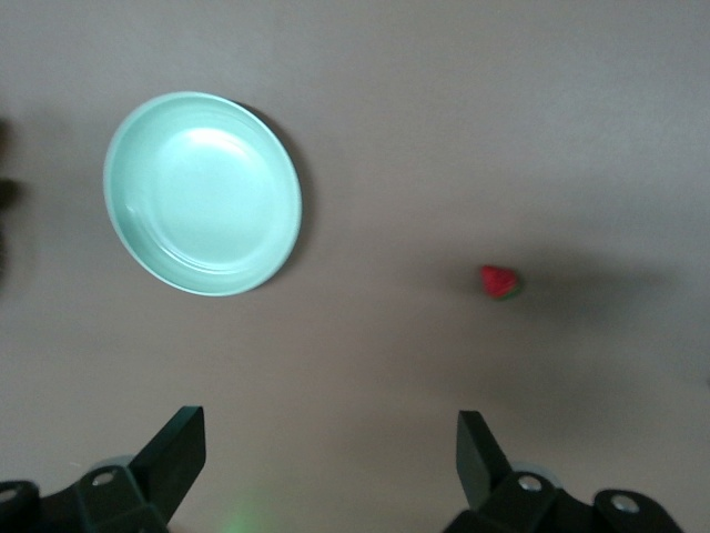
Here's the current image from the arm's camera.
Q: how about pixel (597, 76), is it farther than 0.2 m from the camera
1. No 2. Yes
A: 2.
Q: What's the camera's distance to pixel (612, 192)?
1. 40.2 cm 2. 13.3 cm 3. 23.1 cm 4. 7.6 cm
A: 1.
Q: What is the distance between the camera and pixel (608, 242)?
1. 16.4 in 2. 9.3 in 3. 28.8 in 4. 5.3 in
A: 1.
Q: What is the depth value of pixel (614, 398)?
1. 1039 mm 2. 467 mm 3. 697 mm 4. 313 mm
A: 2.
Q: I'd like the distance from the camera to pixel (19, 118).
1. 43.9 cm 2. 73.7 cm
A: 1.
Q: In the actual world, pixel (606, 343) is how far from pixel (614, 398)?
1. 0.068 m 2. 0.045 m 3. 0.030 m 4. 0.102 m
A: 1.
